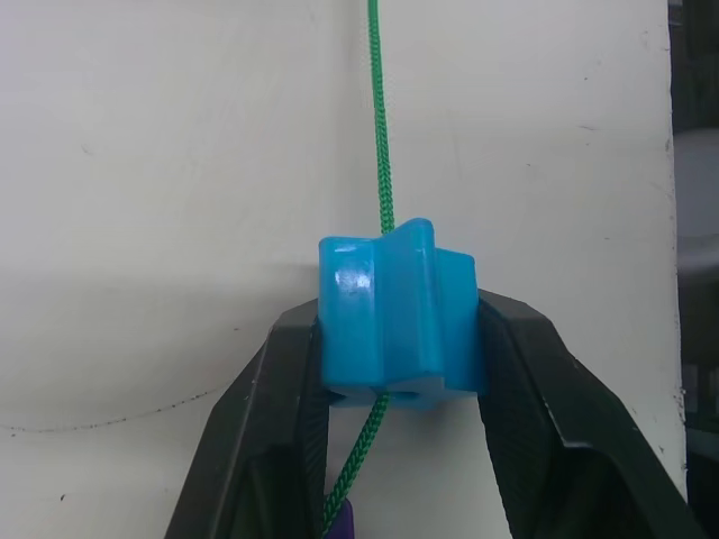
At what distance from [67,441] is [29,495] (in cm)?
1.2

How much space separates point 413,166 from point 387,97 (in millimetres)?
20

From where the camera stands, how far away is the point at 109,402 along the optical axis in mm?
95

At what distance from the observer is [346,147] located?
0.368 feet

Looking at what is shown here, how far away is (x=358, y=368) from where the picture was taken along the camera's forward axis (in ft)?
0.252

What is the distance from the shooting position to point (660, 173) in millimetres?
115

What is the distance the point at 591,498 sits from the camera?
0.195ft

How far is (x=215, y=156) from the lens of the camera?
0.362 feet

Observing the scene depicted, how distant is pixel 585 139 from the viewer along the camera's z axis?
0.116 metres

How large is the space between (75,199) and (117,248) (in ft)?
0.055

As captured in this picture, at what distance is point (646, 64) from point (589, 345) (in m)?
0.082

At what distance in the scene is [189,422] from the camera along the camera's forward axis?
94 mm

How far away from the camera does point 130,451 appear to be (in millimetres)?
92

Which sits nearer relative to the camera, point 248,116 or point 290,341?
point 290,341

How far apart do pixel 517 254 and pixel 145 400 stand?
0.092 meters

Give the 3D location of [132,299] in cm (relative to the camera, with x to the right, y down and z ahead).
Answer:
(-5.2, 0.7, 10.0)

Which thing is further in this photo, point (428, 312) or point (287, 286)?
point (287, 286)

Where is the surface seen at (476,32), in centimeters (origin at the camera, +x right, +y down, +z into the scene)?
(3.2, -6.4, 11.9)

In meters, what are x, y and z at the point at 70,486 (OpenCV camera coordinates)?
(-0.060, 0.045, 0.090)

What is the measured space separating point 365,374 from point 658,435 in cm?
7.4

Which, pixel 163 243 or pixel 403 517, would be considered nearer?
pixel 403 517
